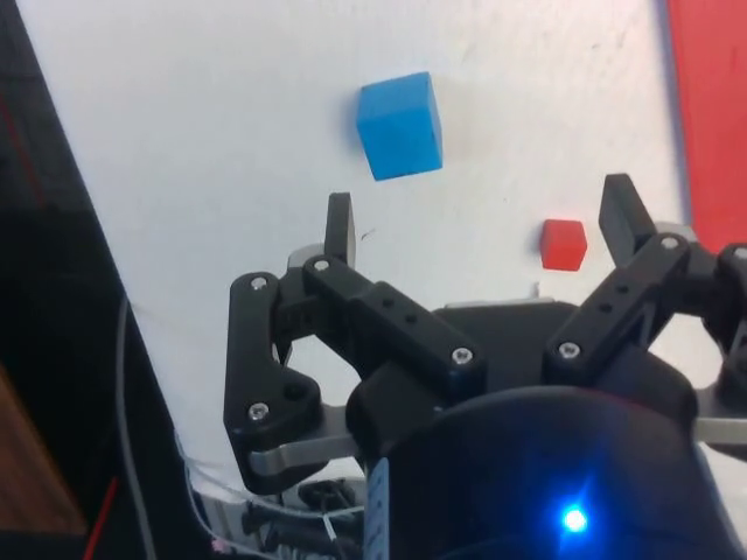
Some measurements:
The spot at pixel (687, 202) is 0.0cm above the table.
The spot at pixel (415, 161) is 5.1cm above the table.
